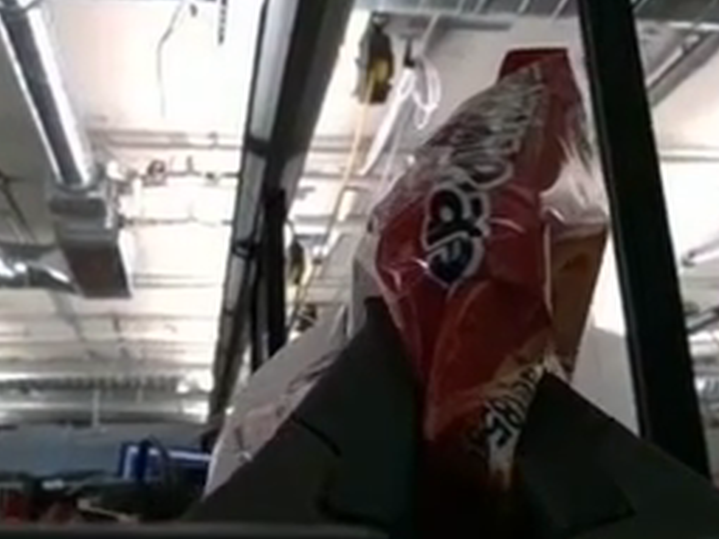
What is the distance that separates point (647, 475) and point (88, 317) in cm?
531.1

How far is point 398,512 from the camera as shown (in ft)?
0.206

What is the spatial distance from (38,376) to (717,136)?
3.898 meters

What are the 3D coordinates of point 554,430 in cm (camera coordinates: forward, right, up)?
(7.4, 1.5, -1.3)

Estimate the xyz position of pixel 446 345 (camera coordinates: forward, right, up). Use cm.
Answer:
(8.5, 0.8, -0.7)

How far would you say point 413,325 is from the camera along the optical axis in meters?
0.088

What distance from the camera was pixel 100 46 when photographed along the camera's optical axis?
9.967ft

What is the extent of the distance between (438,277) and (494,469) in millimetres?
20

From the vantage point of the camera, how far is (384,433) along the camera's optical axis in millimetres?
73

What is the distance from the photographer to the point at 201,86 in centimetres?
328.1

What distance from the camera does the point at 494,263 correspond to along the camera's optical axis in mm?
87

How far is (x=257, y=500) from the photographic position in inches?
2.48

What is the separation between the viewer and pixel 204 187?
3.967 m

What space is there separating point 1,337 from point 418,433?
216.82 inches

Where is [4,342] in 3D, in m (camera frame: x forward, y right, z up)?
(5.222, -2.021, -0.412)

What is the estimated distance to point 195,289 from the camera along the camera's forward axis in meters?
4.943
